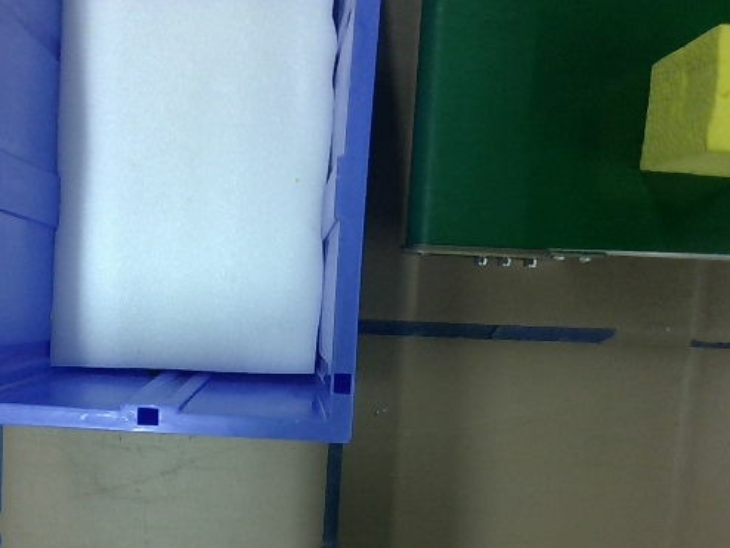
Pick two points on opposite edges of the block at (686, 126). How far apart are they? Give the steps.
Physical span ≈ 6.3 cm
Edge pixels: (686, 45), (686, 173)
Apparent span = 173 - 45 = 128 px
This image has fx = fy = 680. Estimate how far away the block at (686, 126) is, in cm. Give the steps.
Depth = focal length * physical span / apparent span = 680 * 6.3 / 128 = 33.5 cm
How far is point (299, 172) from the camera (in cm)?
42.1
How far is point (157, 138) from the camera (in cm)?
42.3
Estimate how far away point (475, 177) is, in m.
0.377
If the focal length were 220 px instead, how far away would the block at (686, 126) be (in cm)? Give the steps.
Depth = focal length * physical span / apparent span = 220 * 6.3 / 128 = 10.8 cm
